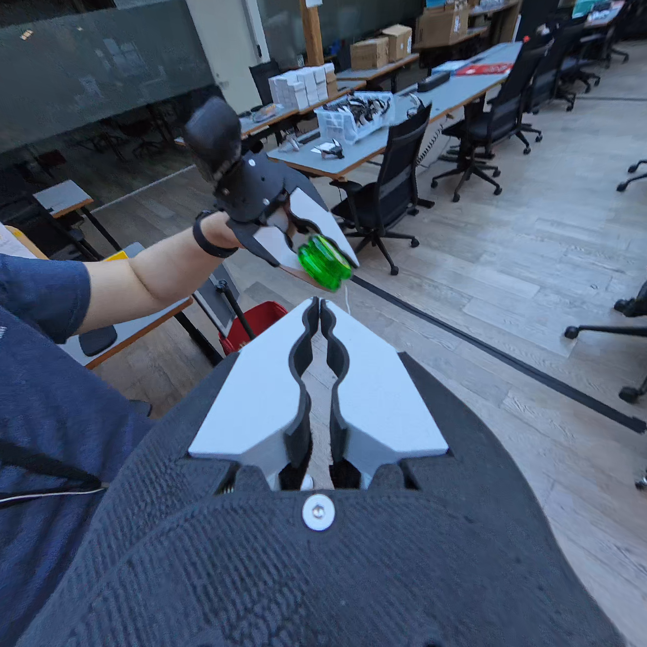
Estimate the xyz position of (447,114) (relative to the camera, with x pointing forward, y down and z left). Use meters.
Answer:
(1.992, -1.537, -0.907)

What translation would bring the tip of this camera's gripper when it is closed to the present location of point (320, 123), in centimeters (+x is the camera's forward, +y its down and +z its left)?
(174.8, -139.0, 1.8)

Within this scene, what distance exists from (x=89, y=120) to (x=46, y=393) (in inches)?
205.84

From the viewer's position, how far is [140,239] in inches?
127.94

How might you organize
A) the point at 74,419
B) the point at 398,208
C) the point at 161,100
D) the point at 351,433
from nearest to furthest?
the point at 351,433
the point at 74,419
the point at 398,208
the point at 161,100

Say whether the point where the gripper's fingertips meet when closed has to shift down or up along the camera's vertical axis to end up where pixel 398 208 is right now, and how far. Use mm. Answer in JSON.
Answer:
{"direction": "up", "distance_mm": 817}

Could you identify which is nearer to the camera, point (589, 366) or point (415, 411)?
point (415, 411)

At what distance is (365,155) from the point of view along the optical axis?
1670 mm

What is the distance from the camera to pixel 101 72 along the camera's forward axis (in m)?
3.55

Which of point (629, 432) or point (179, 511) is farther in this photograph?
point (629, 432)

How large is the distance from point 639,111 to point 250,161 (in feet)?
18.14

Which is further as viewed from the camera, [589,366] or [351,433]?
[589,366]

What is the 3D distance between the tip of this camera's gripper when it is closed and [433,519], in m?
0.12

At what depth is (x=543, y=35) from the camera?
189.9 centimetres

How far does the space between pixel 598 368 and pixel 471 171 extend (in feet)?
7.01

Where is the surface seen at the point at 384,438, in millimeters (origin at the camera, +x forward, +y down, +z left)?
(67, 28, -15)

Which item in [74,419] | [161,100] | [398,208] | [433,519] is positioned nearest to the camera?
[433,519]

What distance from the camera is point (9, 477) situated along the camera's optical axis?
0.853 feet

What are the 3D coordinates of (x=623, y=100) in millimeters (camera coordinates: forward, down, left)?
(3591, -2945, -3966)

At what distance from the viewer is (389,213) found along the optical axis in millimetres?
1904

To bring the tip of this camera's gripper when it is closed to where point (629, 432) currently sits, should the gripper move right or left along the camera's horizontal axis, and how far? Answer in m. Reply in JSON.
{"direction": "right", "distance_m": 1.385}

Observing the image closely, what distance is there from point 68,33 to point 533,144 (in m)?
5.69

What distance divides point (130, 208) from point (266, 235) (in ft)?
15.88

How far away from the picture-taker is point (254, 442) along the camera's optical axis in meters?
0.07

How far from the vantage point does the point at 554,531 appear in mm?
1058

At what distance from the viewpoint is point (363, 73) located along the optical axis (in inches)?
146.93

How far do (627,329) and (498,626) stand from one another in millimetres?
2033
